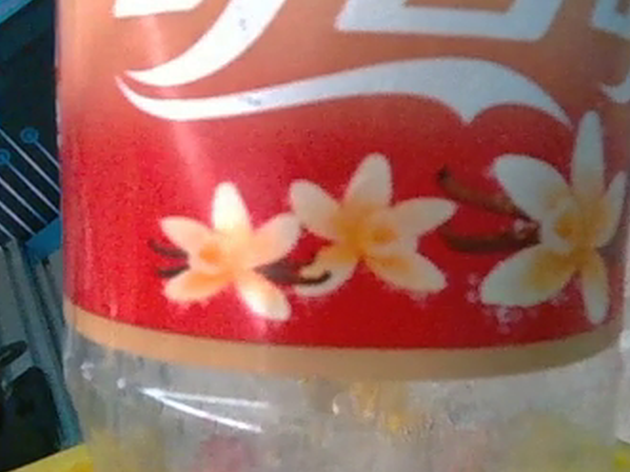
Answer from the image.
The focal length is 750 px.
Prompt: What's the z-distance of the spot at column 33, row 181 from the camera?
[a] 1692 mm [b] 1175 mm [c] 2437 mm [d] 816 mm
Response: [d] 816 mm

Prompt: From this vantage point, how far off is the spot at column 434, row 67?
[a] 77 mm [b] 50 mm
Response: [b] 50 mm

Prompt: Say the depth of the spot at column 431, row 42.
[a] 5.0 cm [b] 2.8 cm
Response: [a] 5.0 cm

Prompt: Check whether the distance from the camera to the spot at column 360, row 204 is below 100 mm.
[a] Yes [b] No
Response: [a] Yes

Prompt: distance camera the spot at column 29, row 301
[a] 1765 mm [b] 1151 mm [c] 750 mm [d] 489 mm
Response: [c] 750 mm

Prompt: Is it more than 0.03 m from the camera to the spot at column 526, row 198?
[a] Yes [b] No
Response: [a] Yes

